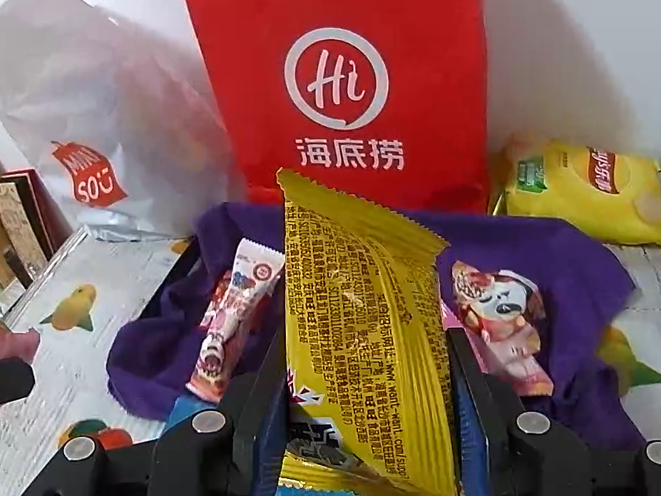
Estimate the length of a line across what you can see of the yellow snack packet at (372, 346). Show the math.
Real size ≈ 3.6 cm
Endpoints: (286, 347), (445, 346)
Size in pixels = √((445 − 286)² + (347 − 346)²) = 159 px
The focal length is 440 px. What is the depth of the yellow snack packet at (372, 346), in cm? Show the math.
Distance from the camera = focal length × real size ÷ size in pixels = 440 × 3.6 ÷ 159 = 10.0 cm
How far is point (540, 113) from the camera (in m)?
0.424
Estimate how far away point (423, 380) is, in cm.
9.1
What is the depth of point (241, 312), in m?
0.299
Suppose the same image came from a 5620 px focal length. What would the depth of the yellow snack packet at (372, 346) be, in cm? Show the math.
Distance from the camera = focal length × real size ÷ size in pixels = 5620 × 3.6 ÷ 159 = 127.2 cm
